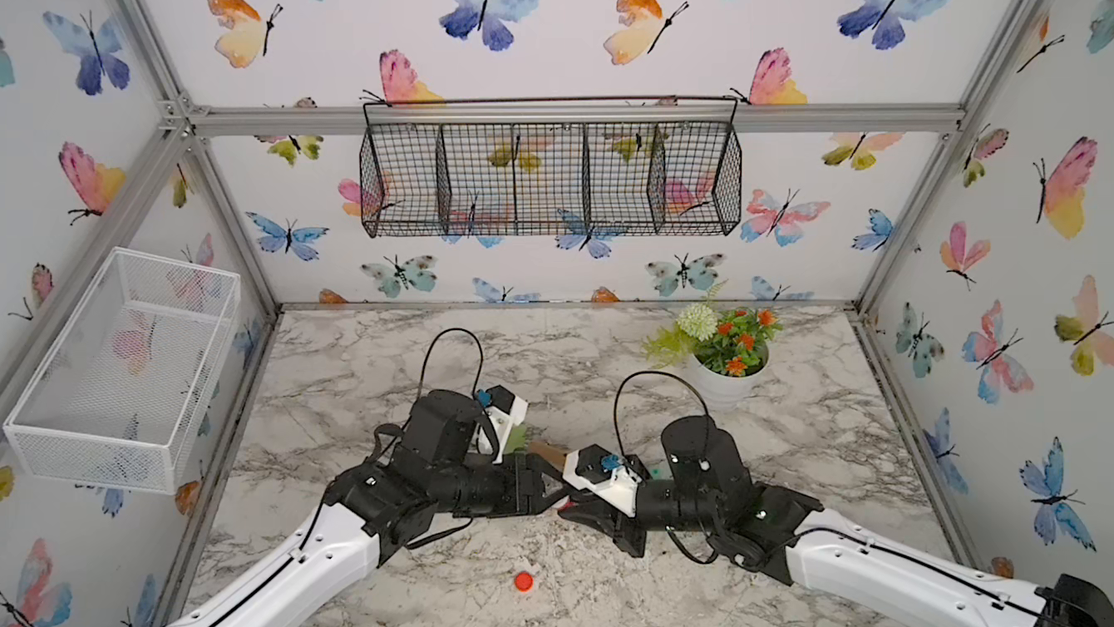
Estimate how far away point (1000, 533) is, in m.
0.926
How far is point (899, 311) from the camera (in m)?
1.175
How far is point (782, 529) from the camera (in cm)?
57.6
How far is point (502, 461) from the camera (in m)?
0.686
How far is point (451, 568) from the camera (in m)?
0.905
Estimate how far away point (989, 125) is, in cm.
93.8
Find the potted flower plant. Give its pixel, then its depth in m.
(722, 351), 0.995 m
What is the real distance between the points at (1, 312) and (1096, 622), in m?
1.036
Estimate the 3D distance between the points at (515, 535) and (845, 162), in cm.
81.0
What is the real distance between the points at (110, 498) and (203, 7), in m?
0.670
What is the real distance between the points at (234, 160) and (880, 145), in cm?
105.1
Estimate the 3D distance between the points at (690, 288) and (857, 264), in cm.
31.3
